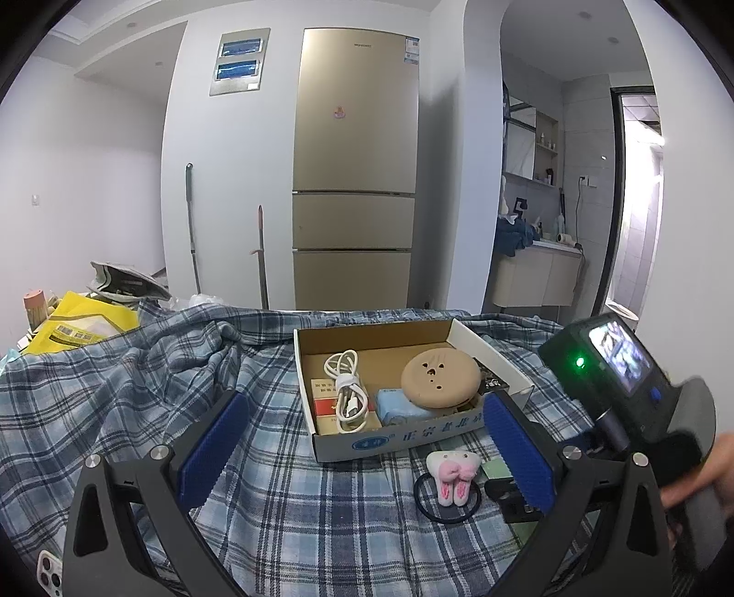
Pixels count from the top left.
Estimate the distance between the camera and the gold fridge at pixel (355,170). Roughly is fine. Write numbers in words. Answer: one hundred six centimetres
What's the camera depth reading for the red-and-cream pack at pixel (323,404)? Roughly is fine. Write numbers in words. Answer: twenty-five centimetres
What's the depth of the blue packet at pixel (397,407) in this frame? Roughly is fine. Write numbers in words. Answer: twenty-six centimetres
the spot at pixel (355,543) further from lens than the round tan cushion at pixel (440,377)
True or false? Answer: false
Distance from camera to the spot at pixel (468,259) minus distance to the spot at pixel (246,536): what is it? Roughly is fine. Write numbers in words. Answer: one hundred twenty-three centimetres
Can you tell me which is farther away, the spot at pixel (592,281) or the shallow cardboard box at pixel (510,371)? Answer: the spot at pixel (592,281)
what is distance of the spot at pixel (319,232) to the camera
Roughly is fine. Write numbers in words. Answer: one hundred fourteen centimetres
